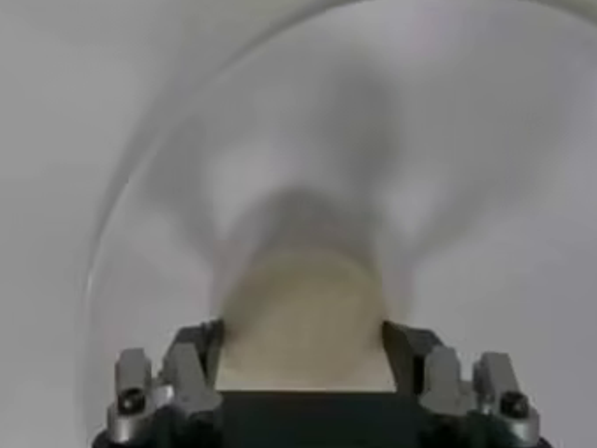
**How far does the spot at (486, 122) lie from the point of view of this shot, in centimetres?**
~26.0 centimetres

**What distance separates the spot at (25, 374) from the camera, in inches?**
~10.4 inches

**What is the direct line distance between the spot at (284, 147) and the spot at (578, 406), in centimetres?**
~18.6 centimetres

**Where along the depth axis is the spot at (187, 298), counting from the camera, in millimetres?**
~256 millimetres

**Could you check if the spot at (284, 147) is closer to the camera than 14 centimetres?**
No

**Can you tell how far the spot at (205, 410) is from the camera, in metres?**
~0.150 metres

